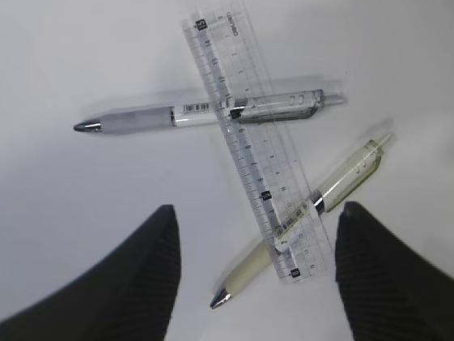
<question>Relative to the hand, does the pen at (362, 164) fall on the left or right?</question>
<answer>Right.</answer>
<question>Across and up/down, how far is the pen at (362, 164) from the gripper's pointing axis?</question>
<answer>0.062 m to the right / 0.038 m down.</answer>
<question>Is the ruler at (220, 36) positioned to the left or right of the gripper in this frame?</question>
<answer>Left.</answer>
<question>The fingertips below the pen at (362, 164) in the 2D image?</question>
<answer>Yes.</answer>
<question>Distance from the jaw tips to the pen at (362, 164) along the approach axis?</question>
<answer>0.098 m.</answer>
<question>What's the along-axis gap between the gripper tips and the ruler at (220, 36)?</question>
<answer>0.123 m.</answer>
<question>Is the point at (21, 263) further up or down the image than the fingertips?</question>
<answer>Down.</answer>
